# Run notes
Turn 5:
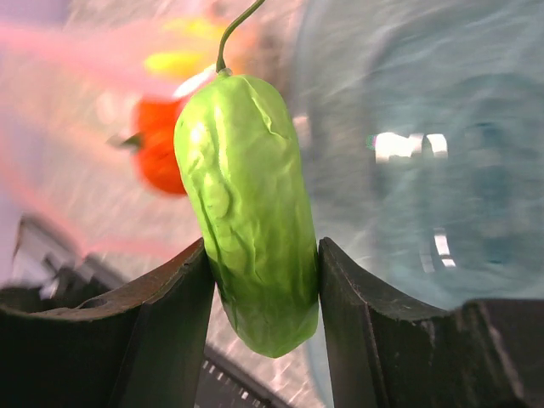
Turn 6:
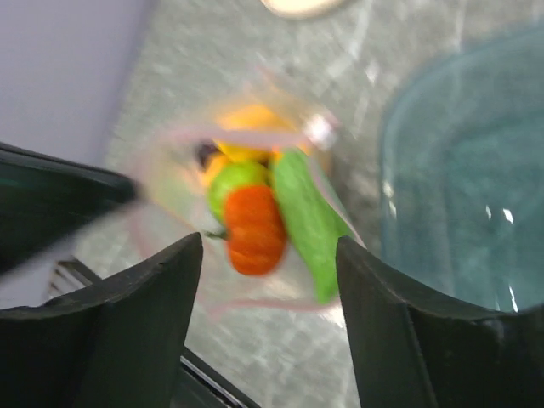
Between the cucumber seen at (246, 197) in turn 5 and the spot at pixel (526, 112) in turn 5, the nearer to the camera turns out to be the cucumber seen at (246, 197) in turn 5.
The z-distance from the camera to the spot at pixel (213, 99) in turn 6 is 21 inches.
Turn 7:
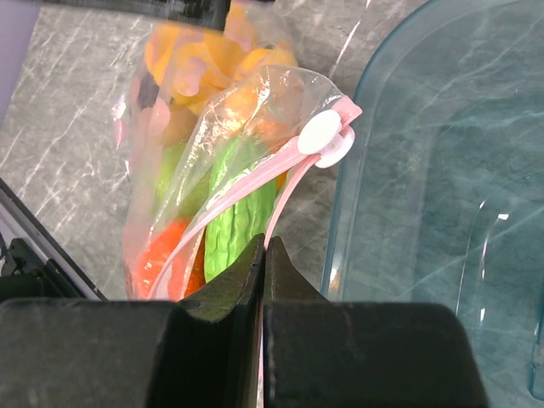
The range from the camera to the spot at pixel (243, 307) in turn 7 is 3 inches.
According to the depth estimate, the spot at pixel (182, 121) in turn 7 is 9 inches from the camera.
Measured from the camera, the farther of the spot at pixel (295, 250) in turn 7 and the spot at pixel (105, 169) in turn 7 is the spot at pixel (105, 169) in turn 7.
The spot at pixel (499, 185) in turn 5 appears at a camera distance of 10 inches.
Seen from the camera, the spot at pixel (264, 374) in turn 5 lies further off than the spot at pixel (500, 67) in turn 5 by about 4 inches.
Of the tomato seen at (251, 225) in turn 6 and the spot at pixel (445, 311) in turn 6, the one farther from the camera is the tomato seen at (251, 225) in turn 6.
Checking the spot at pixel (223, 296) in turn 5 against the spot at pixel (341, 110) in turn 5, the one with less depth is the spot at pixel (223, 296) in turn 5.
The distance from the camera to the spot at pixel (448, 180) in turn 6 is 13 inches.
